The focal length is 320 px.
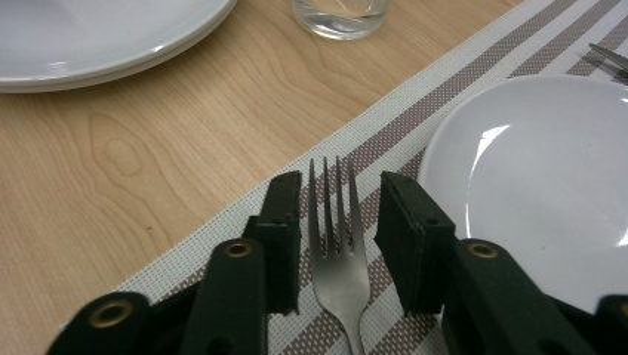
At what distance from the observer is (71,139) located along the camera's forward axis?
154 mm

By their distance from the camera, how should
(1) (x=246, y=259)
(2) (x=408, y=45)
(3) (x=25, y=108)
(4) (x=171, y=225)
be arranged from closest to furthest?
(1) (x=246, y=259) < (4) (x=171, y=225) < (3) (x=25, y=108) < (2) (x=408, y=45)

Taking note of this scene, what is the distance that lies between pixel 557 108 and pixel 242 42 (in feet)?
0.607

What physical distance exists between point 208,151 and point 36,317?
9.0cm

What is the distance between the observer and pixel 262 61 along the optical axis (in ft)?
0.625

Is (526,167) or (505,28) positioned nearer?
(526,167)

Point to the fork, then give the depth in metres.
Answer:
[335,244], 0.123 metres

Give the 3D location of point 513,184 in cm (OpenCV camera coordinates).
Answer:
(9.9, 0.4, 15.8)

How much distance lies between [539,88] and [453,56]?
0.178ft

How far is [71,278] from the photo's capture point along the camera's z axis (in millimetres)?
124

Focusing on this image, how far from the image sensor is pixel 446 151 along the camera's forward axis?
15.1 centimetres

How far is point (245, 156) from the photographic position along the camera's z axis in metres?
0.157

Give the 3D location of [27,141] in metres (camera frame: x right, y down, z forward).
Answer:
(-0.136, -0.017, 0.152)

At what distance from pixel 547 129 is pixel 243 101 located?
166mm

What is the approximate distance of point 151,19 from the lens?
184 millimetres

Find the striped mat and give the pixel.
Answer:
(474,89)

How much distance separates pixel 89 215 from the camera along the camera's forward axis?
0.137 meters

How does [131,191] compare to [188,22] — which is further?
[188,22]

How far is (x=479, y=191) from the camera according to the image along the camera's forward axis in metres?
0.153
